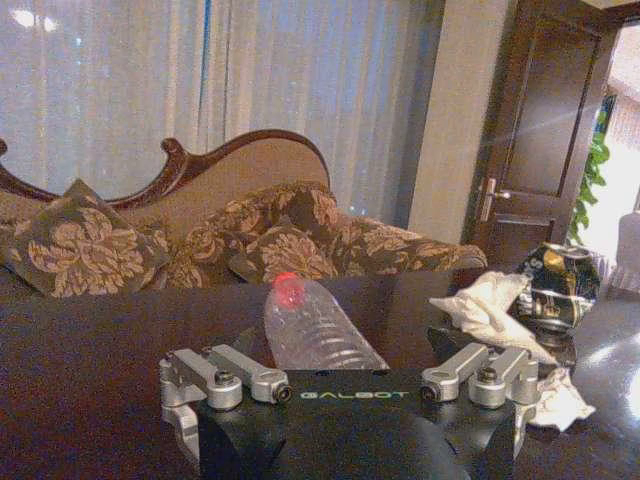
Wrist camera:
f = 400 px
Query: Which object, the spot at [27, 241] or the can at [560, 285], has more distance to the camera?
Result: spot at [27, 241]
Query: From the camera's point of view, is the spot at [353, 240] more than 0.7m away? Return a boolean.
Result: true
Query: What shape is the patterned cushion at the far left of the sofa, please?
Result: Square, propped up on a corner like a diamond
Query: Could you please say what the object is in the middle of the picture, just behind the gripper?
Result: It is a clear plastic bottle with a red cap, lying on its side.
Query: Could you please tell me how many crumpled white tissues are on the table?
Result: There are two crumpled white tissues on the table.
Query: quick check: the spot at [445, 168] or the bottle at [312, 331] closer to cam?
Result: bottle at [312, 331]
